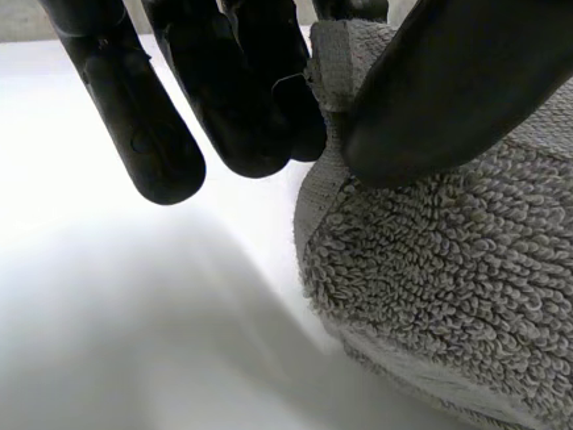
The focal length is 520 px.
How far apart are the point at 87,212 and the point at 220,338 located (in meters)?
0.125

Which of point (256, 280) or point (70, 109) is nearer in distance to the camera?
point (256, 280)

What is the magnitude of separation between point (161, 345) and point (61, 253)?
8.2 cm

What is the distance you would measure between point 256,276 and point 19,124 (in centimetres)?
25.9

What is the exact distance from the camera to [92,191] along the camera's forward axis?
0.306 meters

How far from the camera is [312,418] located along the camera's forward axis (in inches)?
6.75

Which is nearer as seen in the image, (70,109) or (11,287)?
(11,287)

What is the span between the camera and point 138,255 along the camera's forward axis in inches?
9.95

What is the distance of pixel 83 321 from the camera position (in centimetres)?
21.1

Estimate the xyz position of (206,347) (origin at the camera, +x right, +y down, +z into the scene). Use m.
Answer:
(-0.030, 0.050, 0.199)

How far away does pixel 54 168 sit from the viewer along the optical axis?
32.9 centimetres

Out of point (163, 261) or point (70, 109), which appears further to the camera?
point (70, 109)

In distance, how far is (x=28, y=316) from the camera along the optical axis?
0.212 meters

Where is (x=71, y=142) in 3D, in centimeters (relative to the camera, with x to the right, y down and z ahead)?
(-14.8, -5.1, 36.6)

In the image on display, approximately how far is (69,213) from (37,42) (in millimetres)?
409

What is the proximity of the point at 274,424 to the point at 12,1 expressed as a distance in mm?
595

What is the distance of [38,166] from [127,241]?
11.1 centimetres

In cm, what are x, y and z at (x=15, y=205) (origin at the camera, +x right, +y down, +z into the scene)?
(-14.6, -0.5, 28.9)

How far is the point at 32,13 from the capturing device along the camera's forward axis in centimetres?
59.6

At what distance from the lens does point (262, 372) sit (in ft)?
0.618

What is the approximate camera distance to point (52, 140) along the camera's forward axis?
0.367m
